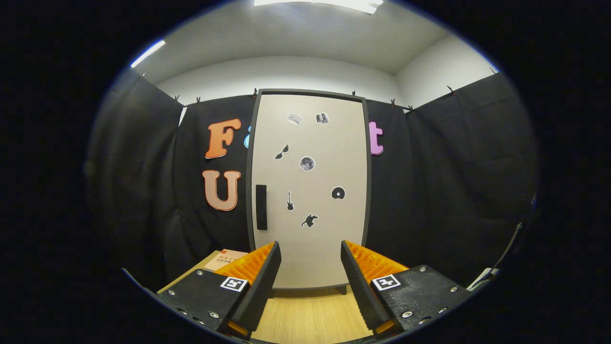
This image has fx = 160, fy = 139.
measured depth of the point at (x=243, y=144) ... 102.6 centimeters
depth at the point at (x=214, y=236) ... 97.4 centimeters
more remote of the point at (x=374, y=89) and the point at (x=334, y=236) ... the point at (x=374, y=89)
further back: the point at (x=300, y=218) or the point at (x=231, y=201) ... the point at (x=231, y=201)
